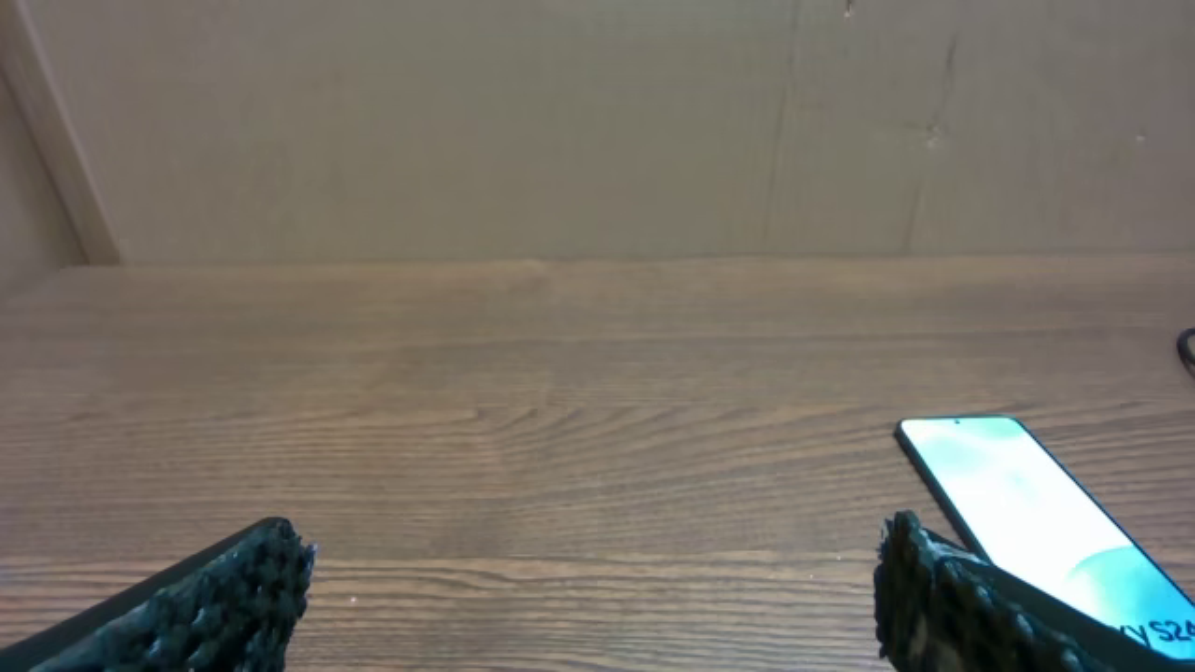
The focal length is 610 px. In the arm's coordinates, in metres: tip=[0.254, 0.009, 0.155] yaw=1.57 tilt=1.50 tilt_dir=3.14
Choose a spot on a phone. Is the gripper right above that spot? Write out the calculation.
Phone: at (1018, 495)
Spot straight below the gripper: below the image
Gap right in the image ~ 0.224 m
Gap up in the image ~ 0.170 m
Image right, in the arm's axes = (cos(yaw), sin(yaw)) = (cos(1.57), sin(1.57)) = (0.001, 1.000)
Image up, in the arm's axes = (-sin(yaw), cos(yaw)) = (-1.000, 0.001)
Move = gap right * image right + gap up * image up = 0.224 * (0.001, 1.000) + 0.170 * (-1.000, 0.001) = (-0.170, 0.224) m
Target = tip + move = (0.254, 0.009) + (-0.170, 0.224) = (0.084, 0.233) m
Distance to move = sqrt((-0.170)**2 + 0.224**2) = 0.281 m
Lined up (within 0.02 m)? 0.281 >= 0.02, so no
